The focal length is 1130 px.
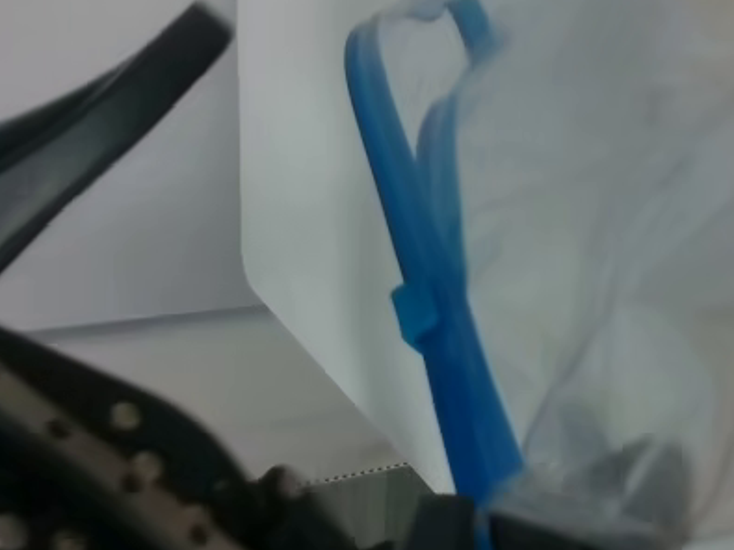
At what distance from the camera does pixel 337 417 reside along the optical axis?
1.374 m

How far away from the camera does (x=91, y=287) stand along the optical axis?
0.901 metres

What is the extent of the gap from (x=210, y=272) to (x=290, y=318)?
16.5 cm

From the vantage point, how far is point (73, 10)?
807 millimetres

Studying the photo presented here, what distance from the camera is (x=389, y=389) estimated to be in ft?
2.062

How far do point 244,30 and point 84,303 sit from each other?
25.2 centimetres

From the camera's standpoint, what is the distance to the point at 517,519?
10.7cm

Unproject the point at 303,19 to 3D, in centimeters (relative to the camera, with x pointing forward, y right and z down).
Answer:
(69.9, -3.8, -15.7)

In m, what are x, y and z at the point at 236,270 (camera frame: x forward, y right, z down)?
(0.941, -0.106, -0.004)

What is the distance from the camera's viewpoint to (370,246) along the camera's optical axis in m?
0.631

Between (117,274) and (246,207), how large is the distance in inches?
4.81

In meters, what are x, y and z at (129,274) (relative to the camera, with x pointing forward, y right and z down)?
(0.907, -0.186, -0.001)

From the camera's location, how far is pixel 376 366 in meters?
0.647

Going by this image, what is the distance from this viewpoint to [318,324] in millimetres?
735

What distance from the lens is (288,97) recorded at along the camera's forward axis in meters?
0.742
